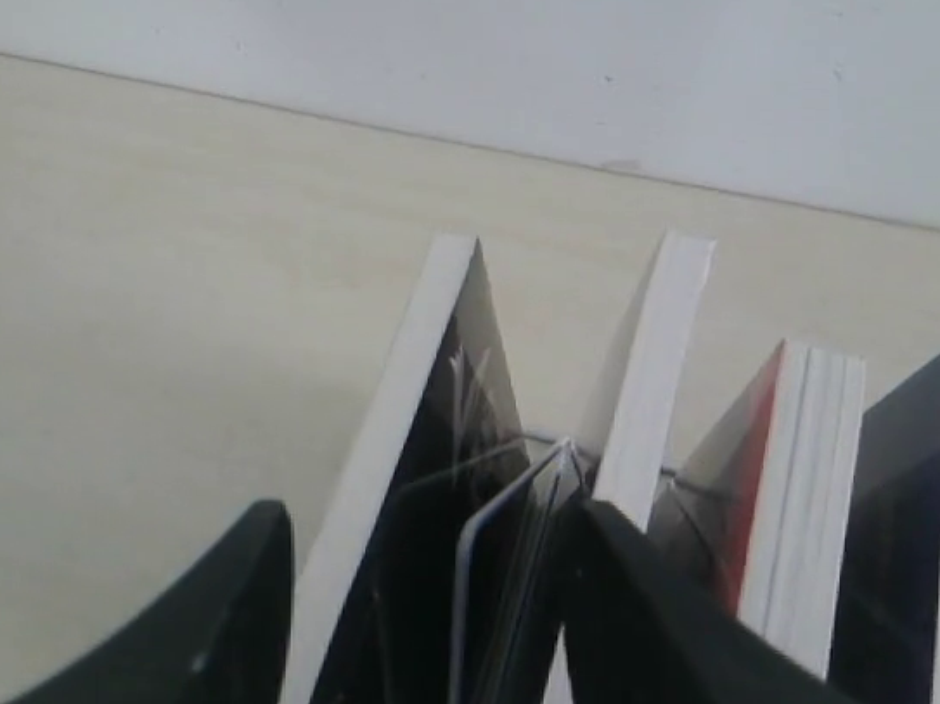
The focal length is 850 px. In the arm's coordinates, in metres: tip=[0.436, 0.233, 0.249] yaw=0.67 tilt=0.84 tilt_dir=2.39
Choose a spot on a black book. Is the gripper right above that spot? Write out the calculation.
Black book: pixel (407, 613)
Going straight down, the gripper lands at: (518, 698)
Offset right in the image ≈ -0.019 m
Offset up in the image ≈ 0.007 m
Image right, in the arm's axes = (cos(yaw), sin(yaw)) = (cos(0.67), sin(0.67)) = (0.784, 0.621)
Image up, in the arm's axes = (-sin(yaw), cos(yaw)) = (-0.621, 0.784)
Move = offset right × image right + offset up × image up = -0.019 × (0.784, 0.621) + 0.007 × (-0.621, 0.784) = (-0.019, -0.006) m
New position = tip + move = (0.436, 0.233) + (-0.019, -0.006) = (0.417, 0.227) m
Distance to move = √((-0.019)² + (-0.006)²) = 0.01992 m
Lined up (within 0.02 m)? 0.01992 < 0.02, so yes
